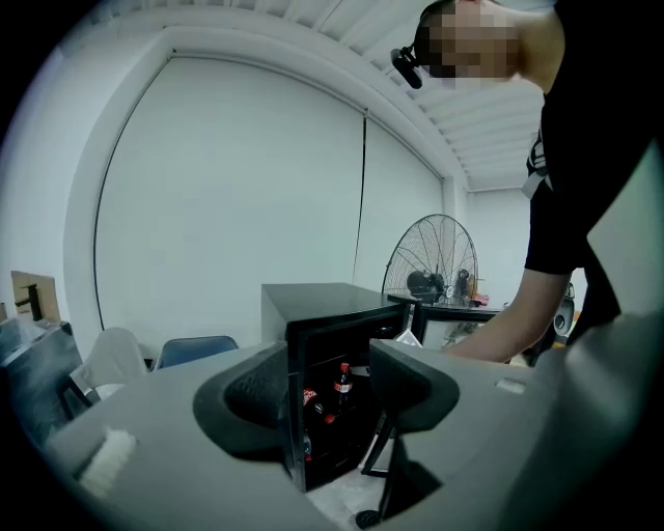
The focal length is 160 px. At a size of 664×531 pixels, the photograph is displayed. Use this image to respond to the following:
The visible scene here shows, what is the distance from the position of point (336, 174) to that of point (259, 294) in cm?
95.2

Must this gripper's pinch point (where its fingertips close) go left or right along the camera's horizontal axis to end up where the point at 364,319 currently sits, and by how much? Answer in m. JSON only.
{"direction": "right", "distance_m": 0.067}

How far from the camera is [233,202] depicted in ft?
2.377

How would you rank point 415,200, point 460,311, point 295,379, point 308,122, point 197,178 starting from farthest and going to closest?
point 415,200
point 308,122
point 197,178
point 460,311
point 295,379

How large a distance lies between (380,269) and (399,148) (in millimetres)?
1346

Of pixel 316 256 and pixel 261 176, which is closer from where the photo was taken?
pixel 261 176

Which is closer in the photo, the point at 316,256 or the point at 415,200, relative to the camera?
the point at 316,256

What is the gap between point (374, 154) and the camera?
3.982 feet

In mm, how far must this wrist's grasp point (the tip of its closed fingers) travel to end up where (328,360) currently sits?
363

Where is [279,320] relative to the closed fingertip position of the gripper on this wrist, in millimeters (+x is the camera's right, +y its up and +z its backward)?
(-109, -57, -176)

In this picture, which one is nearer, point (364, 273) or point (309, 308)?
point (309, 308)

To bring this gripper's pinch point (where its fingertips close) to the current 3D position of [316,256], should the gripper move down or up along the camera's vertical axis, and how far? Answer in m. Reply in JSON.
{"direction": "up", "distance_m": 0.103}

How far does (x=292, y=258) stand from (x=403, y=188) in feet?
4.448

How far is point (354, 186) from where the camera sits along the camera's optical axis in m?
1.130

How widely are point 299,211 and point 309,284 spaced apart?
1.729 feet

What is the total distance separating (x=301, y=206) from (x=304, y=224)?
0.112m

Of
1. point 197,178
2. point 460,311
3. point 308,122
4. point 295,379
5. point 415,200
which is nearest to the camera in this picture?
point 295,379

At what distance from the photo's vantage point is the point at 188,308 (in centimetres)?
64.3

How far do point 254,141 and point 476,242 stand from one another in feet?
11.486

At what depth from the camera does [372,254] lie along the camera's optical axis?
1310 mm

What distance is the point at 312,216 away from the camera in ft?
3.207

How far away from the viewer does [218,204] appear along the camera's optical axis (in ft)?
2.241

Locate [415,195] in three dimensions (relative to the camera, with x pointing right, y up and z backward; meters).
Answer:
(0.968, 0.795, -1.602)

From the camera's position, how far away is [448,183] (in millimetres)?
1942

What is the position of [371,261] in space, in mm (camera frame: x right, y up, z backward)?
(343, 19, -1311)

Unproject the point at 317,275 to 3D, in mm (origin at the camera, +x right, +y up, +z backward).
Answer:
(-92, -76, -1046)

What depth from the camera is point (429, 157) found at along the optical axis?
1.618 metres
